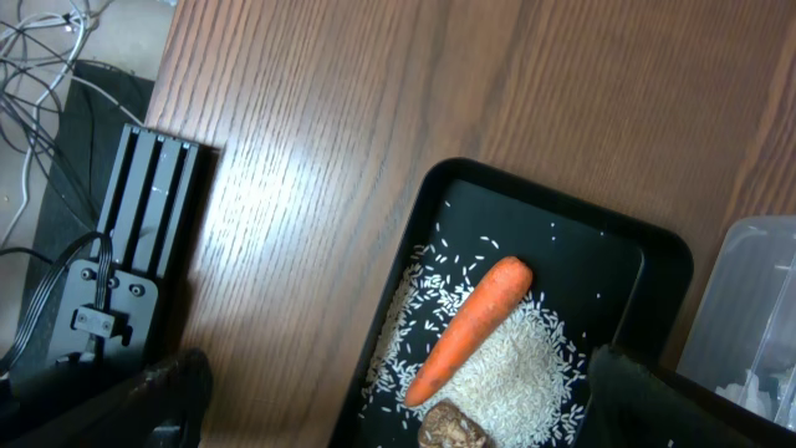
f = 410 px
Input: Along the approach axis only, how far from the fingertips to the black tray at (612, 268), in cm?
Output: 18.4
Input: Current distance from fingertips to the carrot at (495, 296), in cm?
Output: 19.4
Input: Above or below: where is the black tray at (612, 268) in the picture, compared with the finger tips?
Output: above
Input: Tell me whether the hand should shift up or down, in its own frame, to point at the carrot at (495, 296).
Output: down
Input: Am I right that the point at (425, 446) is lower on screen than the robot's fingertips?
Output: yes
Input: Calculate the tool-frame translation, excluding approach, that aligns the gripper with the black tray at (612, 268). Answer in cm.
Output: 15.8 to the right and 8.8 down
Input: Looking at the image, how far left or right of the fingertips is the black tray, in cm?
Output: 15.8 to the right
